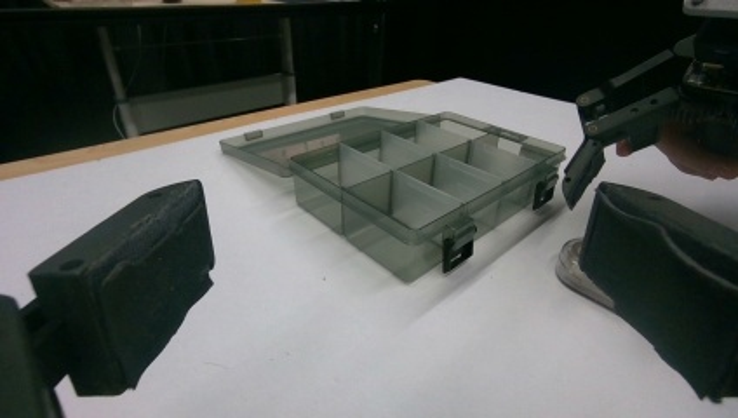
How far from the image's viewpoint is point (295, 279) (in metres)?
0.236

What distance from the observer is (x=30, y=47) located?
118.3 centimetres

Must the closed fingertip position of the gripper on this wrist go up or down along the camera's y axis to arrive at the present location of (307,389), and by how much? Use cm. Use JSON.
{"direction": "down", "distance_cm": 8.7}

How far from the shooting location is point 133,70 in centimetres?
146.2

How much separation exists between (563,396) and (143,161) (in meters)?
0.395

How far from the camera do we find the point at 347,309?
216 millimetres

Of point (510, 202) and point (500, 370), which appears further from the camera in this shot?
point (510, 202)

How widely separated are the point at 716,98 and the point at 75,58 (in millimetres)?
1645

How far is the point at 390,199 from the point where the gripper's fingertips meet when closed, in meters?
0.174

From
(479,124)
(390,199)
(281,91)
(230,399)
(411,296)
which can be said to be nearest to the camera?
(230,399)

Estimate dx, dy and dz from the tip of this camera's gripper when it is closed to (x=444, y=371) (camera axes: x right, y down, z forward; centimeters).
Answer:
(3.2, 8.3, 7.5)

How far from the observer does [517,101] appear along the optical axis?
628 mm

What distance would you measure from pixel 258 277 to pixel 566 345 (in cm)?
18.0

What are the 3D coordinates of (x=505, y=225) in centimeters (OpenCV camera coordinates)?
(10.7, 1.3, 29.6)

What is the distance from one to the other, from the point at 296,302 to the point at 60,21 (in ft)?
3.184

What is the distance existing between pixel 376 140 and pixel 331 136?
106 mm

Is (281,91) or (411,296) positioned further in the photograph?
(281,91)

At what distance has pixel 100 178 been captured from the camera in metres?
0.339

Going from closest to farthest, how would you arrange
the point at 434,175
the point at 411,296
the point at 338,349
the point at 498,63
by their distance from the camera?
the point at 338,349
the point at 411,296
the point at 434,175
the point at 498,63

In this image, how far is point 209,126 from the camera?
0.489 meters

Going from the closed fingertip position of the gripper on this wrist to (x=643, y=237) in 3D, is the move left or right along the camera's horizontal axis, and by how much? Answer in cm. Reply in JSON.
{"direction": "right", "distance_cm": 4.3}

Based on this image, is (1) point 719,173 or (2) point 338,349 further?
(1) point 719,173

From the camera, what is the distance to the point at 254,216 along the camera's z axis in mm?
295

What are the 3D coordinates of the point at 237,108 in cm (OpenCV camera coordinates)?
(-58.8, -44.9, 168.5)

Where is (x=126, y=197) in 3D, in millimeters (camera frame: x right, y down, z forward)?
(-201, -10, 311)

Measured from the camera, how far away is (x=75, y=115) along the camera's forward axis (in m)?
1.325

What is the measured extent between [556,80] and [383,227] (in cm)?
79.5
